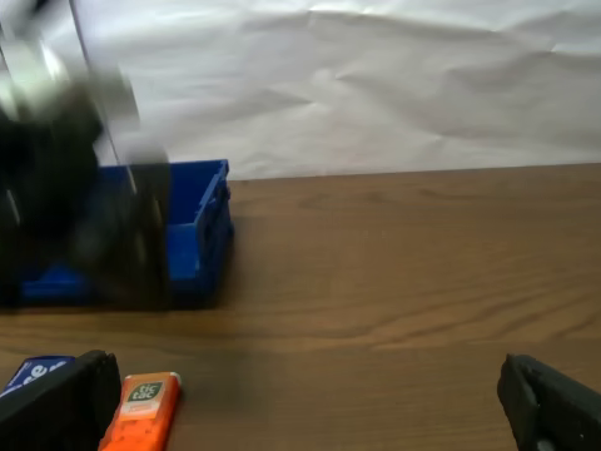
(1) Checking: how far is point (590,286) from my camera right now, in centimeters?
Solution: Estimated at 36.8cm.
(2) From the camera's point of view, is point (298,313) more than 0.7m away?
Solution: Nope.
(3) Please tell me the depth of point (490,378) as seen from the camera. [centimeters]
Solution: That's 28.8cm.
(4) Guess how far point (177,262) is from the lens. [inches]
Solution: Depth: 14.2in.
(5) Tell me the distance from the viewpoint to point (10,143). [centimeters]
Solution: I'd estimate 15.4cm.
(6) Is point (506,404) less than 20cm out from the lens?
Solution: Yep.
